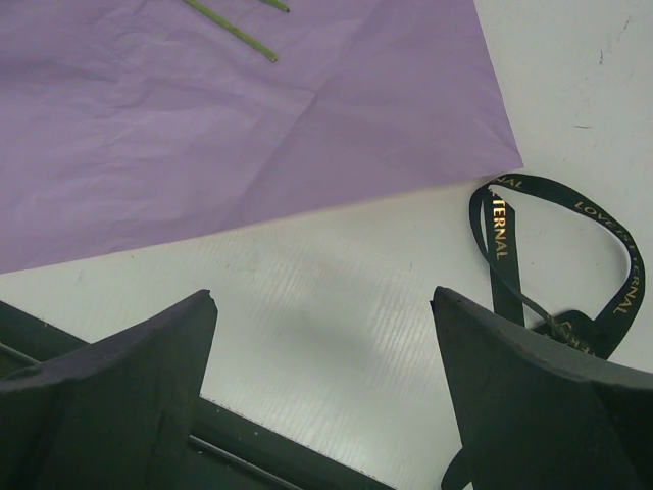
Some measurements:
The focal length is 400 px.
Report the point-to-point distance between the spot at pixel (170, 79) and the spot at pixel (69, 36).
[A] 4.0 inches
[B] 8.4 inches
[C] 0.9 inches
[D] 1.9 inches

A

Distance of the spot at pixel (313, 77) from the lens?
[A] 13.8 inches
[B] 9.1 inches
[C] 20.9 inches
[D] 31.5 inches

A

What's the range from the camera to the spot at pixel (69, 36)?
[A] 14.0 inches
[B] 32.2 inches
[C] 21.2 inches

A

